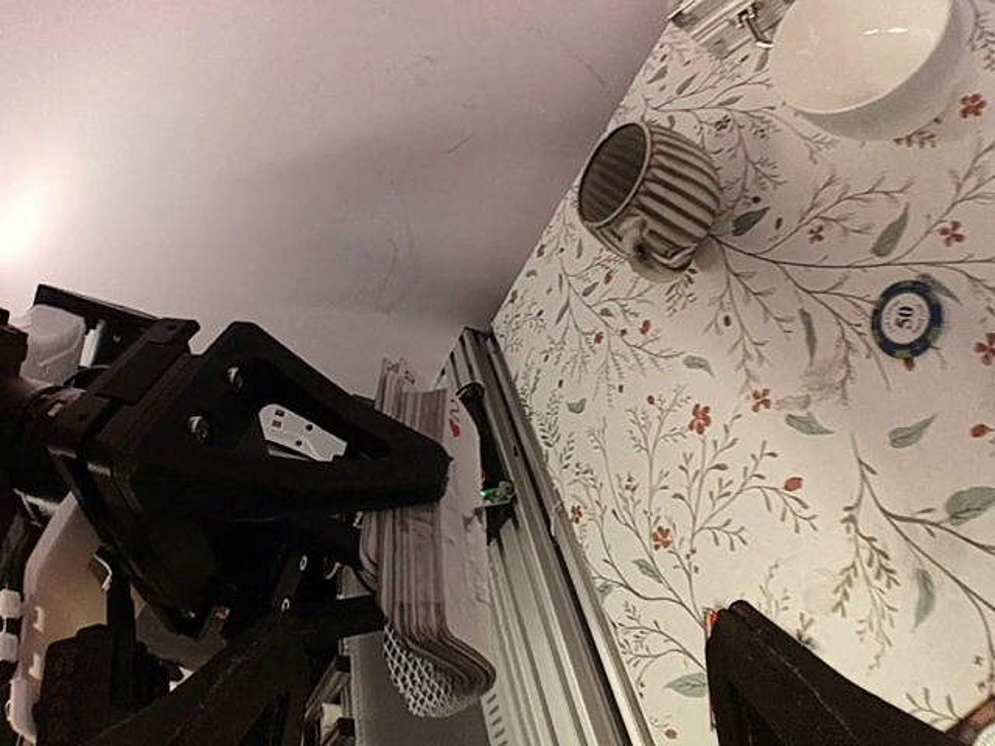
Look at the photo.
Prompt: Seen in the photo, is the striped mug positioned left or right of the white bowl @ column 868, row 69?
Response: left

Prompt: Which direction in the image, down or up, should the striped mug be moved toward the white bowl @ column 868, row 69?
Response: up

